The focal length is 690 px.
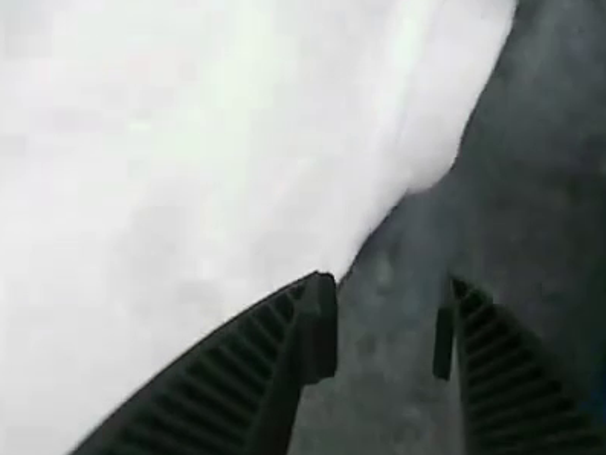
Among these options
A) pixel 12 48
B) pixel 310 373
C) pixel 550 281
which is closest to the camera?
pixel 310 373

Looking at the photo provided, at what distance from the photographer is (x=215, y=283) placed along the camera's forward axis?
0.681ft

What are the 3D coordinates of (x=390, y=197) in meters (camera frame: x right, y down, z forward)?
(0.026, -0.009, 0.206)

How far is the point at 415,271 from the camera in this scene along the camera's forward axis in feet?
0.693

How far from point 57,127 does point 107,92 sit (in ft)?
0.054

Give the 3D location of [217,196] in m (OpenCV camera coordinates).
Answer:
(-0.025, -0.009, 0.203)

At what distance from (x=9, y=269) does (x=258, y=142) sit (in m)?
0.076

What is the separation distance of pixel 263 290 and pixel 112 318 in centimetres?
4.3

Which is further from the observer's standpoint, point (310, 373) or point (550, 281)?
point (550, 281)

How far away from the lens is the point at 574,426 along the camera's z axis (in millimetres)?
88

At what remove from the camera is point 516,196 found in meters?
0.209

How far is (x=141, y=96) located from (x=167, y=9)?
2.5 centimetres

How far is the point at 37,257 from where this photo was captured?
203 millimetres

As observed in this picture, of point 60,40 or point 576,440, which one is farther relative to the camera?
point 60,40

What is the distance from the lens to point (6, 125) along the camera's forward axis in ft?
0.642

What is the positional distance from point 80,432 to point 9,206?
2.66 inches

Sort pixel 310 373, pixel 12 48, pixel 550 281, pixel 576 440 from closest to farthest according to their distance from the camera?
1. pixel 576 440
2. pixel 310 373
3. pixel 12 48
4. pixel 550 281

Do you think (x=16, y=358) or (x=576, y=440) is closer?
(x=576, y=440)

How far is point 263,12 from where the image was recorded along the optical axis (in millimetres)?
195

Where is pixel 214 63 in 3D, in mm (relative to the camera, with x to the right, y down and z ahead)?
(-25, -47, 197)

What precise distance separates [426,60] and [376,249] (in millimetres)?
59

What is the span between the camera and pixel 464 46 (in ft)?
0.656

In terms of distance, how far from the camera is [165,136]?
0.654ft
